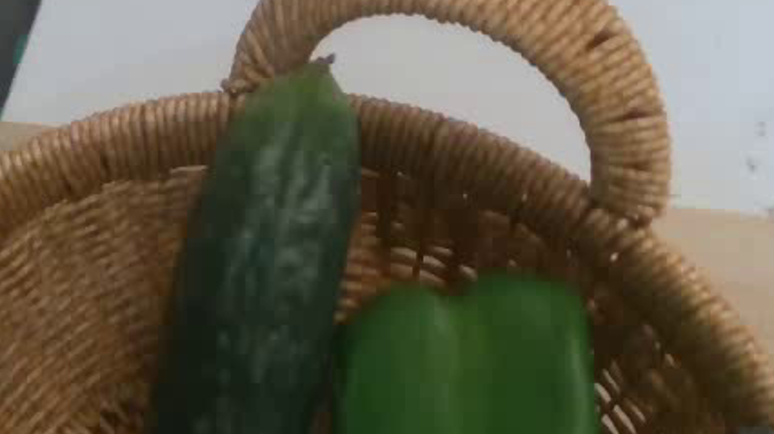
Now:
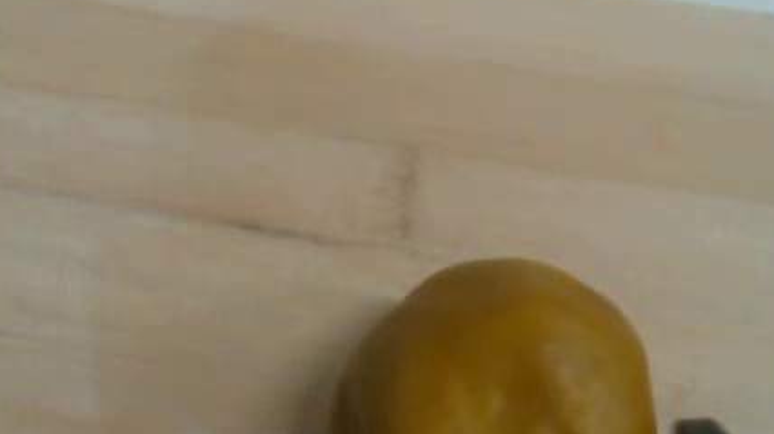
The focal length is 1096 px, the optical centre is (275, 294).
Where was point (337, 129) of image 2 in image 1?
out of view
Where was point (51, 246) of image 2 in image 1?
out of view
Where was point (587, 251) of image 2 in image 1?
out of view
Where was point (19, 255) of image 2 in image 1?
out of view
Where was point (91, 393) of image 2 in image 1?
out of view
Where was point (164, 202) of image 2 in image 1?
out of view
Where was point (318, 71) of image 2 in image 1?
out of view
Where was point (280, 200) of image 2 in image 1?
out of view
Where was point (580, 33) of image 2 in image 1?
out of view
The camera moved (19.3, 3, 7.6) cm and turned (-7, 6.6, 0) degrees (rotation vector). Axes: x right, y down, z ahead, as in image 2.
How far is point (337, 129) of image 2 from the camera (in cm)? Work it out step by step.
Match in image 1: out of view, so can't triangulate
Depth ≈ 24.8 cm
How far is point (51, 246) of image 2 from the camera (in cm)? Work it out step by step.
Match in image 1: out of view, so can't triangulate
Depth ≈ 24.0 cm
